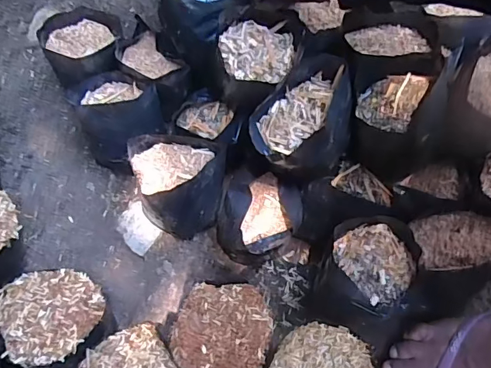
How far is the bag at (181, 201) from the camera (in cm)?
53.6
